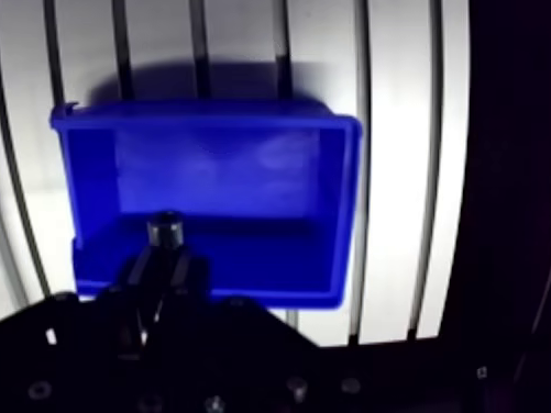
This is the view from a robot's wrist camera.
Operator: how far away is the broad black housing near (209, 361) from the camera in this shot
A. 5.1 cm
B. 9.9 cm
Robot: B. 9.9 cm
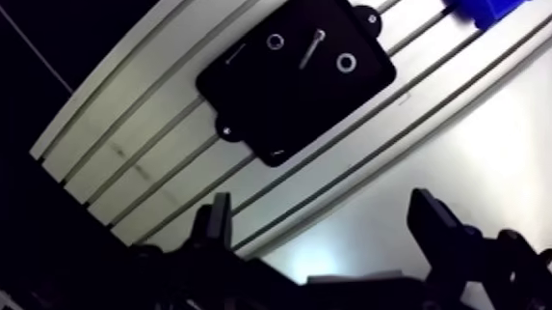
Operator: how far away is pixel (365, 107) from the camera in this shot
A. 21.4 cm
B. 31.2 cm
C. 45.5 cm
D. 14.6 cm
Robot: C. 45.5 cm
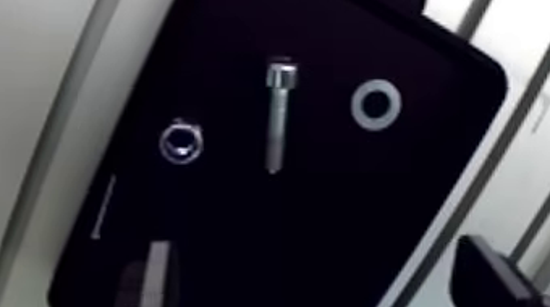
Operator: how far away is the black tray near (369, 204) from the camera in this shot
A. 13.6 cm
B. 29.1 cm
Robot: B. 29.1 cm
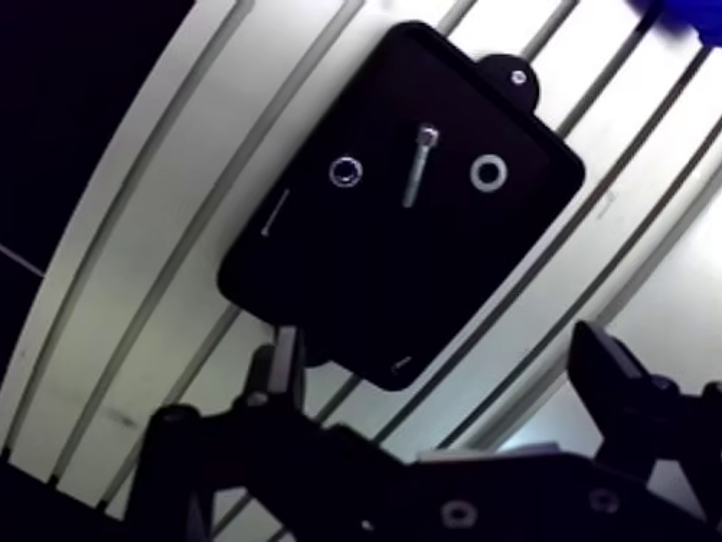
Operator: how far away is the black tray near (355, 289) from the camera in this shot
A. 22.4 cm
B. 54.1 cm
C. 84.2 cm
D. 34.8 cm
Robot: D. 34.8 cm
